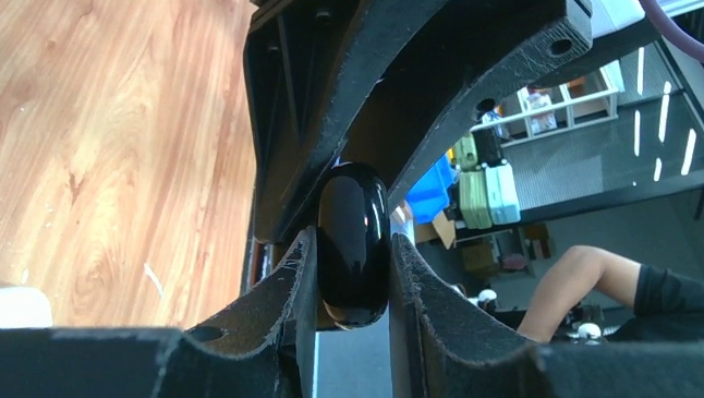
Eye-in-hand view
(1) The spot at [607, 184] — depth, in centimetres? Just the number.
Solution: 420.3
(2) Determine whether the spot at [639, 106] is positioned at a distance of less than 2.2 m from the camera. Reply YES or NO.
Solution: NO
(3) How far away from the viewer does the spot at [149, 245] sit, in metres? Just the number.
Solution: 0.405
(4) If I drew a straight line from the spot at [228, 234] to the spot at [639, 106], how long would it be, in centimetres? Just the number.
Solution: 474.4
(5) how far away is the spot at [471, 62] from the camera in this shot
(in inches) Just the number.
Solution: 6.4
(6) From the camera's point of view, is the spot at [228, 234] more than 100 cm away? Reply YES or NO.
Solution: NO
